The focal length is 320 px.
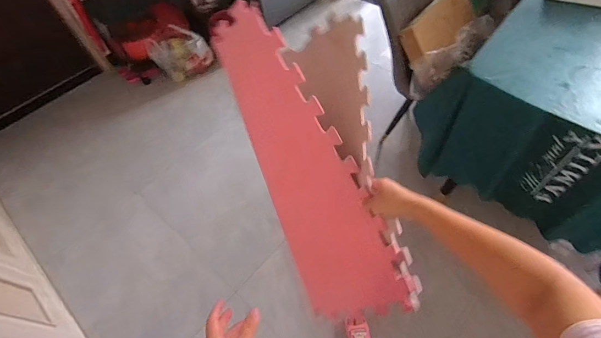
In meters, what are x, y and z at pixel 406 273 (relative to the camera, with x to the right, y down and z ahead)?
(0.195, 0.192, 0.579)

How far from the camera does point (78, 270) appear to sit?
1.671m

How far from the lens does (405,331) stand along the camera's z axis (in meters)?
1.306

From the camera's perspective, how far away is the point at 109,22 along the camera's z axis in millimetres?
2088

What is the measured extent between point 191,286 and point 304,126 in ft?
4.171

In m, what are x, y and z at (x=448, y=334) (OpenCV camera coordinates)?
(0.583, 0.649, 1.235)

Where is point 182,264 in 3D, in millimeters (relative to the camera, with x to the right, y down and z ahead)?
(-568, 464, 1635)

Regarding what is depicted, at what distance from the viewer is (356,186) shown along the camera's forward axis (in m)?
0.575

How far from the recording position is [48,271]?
167.7cm

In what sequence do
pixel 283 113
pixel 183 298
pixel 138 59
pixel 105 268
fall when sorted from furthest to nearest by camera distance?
pixel 138 59
pixel 105 268
pixel 183 298
pixel 283 113

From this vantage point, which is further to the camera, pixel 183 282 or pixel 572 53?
pixel 183 282

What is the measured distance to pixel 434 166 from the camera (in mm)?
1408

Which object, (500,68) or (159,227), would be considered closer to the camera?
(500,68)

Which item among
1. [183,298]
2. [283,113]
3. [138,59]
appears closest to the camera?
[283,113]

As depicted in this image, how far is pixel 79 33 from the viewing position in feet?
7.440

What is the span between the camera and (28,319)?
1.213 metres

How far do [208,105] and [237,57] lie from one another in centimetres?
178.0

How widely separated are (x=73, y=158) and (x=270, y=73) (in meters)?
2.095

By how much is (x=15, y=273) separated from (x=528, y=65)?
2026 millimetres

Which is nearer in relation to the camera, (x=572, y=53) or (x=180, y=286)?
(x=572, y=53)

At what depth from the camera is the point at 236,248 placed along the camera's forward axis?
1614 mm

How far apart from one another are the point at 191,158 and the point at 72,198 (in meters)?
0.685

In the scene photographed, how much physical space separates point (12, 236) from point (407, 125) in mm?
2016
